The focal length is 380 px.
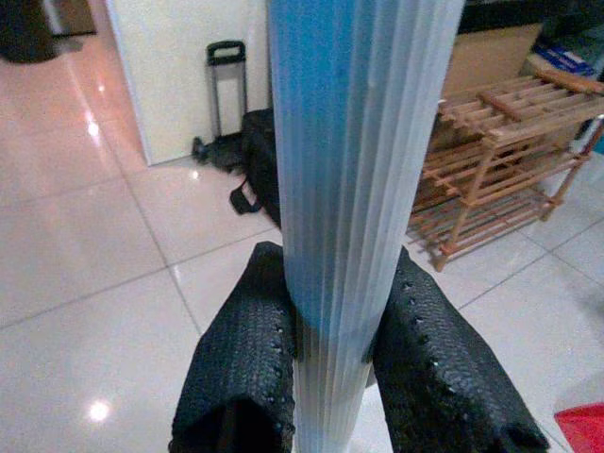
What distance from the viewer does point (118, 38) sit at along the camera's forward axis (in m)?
1.155

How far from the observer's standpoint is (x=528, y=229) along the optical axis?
1.221 metres

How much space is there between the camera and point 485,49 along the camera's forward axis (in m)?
1.009

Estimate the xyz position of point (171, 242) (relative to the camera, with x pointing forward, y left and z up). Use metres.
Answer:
(1.120, 0.385, -0.057)

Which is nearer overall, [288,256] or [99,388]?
[288,256]

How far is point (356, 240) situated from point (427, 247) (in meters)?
1.146

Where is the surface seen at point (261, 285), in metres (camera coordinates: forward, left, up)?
(0.073, 0.008, -0.012)

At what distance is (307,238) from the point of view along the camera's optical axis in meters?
0.062

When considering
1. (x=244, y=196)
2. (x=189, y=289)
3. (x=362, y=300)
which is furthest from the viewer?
(x=244, y=196)

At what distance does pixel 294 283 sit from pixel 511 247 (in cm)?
126.7

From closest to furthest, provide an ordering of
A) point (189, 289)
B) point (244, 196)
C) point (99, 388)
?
point (99, 388), point (189, 289), point (244, 196)

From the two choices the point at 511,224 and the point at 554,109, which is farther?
the point at 511,224

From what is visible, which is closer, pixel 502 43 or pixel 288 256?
pixel 288 256

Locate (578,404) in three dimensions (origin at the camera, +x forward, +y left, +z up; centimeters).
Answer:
(82.2, -60.0, -39.4)

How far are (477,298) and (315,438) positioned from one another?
102.0cm

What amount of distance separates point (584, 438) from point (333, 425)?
94.9 cm

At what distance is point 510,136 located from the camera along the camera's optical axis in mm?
837

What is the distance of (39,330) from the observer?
35.58 inches

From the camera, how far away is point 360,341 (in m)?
0.077

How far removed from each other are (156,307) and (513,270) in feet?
3.259

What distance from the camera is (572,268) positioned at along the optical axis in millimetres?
1098

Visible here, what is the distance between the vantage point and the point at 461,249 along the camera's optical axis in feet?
3.553

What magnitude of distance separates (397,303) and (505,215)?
1.324m
